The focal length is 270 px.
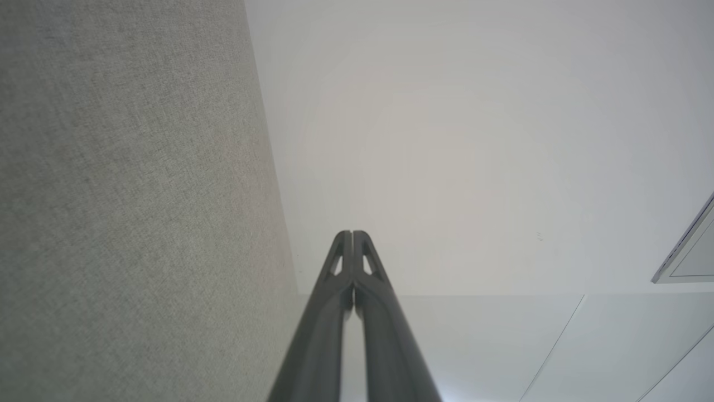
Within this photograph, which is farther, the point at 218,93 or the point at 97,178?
the point at 218,93

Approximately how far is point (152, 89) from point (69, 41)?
5.1 cm

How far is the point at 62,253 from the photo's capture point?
11.8 cm

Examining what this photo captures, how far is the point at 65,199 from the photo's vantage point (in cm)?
11.9

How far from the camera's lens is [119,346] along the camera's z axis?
14.5 centimetres

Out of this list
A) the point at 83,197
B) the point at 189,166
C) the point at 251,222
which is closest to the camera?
the point at 83,197

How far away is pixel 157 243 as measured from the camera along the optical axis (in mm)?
170

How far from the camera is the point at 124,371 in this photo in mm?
148

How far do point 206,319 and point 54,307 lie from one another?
0.400 ft

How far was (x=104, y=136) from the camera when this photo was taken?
0.137 metres

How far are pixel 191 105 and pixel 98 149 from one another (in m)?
0.087

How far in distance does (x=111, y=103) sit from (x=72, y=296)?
0.099m

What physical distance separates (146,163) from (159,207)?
0.030 meters

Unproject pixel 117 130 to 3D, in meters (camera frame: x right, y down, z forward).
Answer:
(-0.131, -0.032, 0.145)

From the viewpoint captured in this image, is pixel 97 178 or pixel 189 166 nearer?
pixel 97 178

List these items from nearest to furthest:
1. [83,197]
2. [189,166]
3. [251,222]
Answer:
1. [83,197]
2. [189,166]
3. [251,222]

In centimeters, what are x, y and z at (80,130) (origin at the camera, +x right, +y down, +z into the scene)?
(-13.2, -2.8, 12.5)

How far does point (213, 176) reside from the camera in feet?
0.770

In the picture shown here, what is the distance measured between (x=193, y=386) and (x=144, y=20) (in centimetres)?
26.3

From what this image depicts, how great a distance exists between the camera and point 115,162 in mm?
143

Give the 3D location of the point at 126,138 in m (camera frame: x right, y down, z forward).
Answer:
(-0.130, -0.028, 0.150)

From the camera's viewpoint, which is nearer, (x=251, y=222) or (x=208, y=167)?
(x=208, y=167)

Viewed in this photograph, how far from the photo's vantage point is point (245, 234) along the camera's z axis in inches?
11.60
